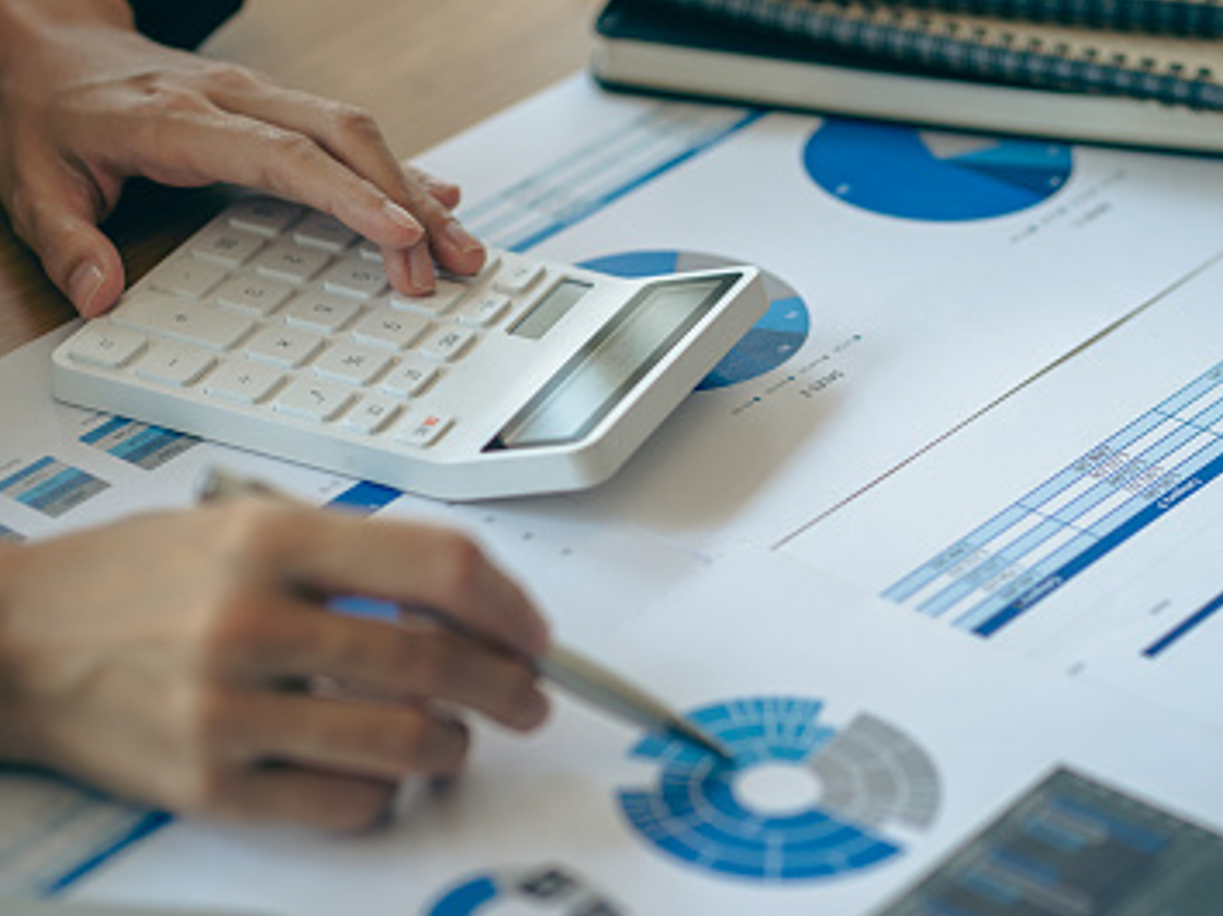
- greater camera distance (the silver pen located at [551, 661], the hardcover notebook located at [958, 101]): the hardcover notebook
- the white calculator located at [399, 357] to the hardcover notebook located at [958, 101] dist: 7.2 inches
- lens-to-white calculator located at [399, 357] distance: 28.7 inches
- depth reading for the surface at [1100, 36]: 32.2 inches
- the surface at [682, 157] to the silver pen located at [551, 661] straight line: 9.1 inches
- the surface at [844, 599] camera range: 26.5 inches
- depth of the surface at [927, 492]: 27.7 inches
